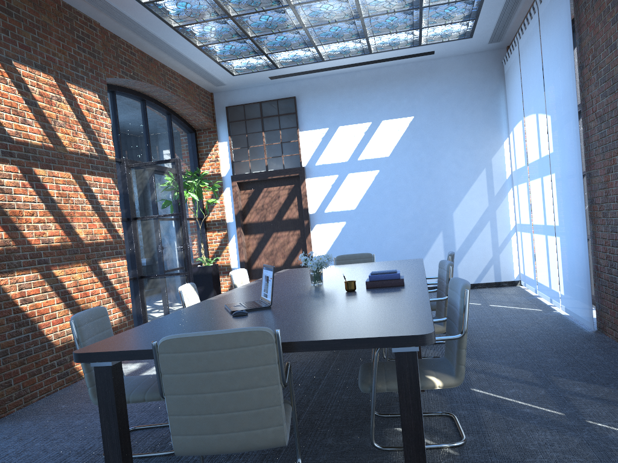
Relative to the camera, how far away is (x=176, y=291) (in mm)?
7534

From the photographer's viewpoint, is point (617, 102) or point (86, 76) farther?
point (86, 76)

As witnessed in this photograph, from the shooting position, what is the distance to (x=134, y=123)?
7947 millimetres

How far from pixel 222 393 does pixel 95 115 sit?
4.86 metres

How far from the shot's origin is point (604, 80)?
4.68 meters

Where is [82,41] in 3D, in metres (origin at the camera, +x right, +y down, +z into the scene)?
(-2.55, -2.38, 6.01)

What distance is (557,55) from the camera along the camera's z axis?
18.9ft

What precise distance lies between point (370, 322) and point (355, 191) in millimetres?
7013

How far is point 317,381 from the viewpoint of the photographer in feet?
15.1

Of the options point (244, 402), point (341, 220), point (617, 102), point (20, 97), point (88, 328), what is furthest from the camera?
point (341, 220)

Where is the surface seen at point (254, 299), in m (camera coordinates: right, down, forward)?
(-0.43, 0.36, 4.17)

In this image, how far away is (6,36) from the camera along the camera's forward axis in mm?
4860

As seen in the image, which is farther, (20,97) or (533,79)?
(533,79)

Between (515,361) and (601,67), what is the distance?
2.70m

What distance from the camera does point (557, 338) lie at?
529 cm

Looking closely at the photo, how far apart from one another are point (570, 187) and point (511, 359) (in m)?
2.16

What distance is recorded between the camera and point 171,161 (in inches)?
291

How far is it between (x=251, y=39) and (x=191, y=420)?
629 cm

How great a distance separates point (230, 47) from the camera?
7696 millimetres

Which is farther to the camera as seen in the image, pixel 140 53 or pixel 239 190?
pixel 239 190

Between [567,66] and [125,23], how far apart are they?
5003 mm

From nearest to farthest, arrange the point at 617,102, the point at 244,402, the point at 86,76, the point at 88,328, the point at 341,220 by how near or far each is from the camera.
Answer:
the point at 244,402
the point at 88,328
the point at 617,102
the point at 86,76
the point at 341,220

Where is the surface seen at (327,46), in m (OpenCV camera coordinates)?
(0.28, -3.10, 8.04)
